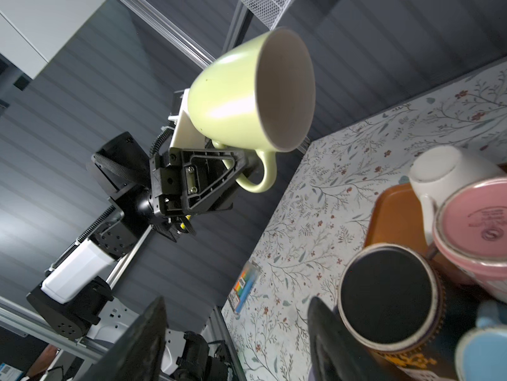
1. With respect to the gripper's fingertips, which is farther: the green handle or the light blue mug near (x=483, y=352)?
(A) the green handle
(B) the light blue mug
B
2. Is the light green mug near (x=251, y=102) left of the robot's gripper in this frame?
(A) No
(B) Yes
A
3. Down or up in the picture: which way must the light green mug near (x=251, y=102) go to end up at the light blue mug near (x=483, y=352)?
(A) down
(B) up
A
